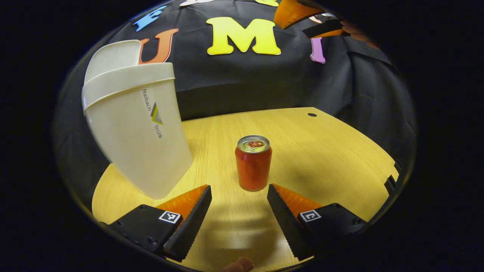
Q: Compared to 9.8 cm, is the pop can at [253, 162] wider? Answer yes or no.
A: No.
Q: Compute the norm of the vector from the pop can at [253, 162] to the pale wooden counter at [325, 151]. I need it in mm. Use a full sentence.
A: From the pop can at [253, 162] to the pale wooden counter at [325, 151] it is 292 mm.
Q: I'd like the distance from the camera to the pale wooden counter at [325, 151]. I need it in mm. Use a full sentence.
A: In this image, the depth of the pale wooden counter at [325, 151] is roughly 321 mm.
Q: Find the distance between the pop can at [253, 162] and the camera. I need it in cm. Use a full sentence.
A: Seen from the camera, the pop can at [253, 162] lies at a depth of 17.6 cm.
